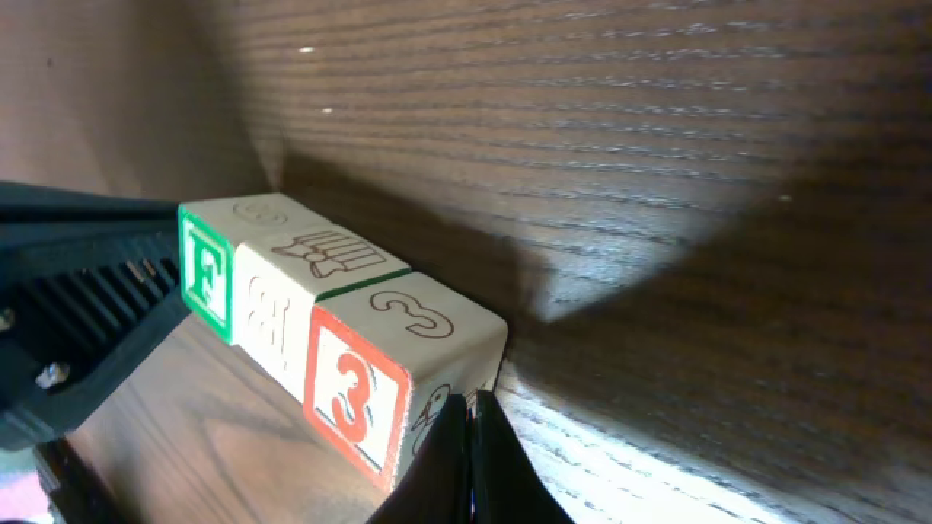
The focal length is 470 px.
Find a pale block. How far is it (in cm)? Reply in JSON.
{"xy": [405, 348], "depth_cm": 8.8}
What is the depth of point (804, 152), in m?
0.07
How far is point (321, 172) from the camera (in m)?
0.14
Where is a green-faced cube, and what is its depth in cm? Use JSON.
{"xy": [222, 223], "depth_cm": 12.1}
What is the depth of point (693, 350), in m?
0.08
